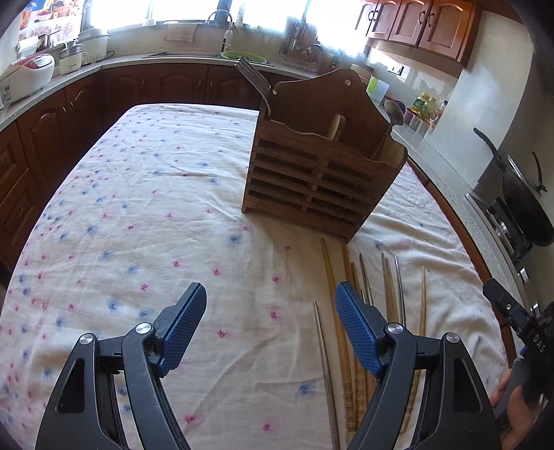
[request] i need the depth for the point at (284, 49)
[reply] about 1170 millimeters
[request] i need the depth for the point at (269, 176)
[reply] about 221 millimeters
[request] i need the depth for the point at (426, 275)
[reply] about 271 millimeters
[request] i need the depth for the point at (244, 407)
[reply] about 120 millimeters
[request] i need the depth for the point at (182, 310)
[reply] about 85 millimeters
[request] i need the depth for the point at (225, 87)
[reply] about 1051 millimeters
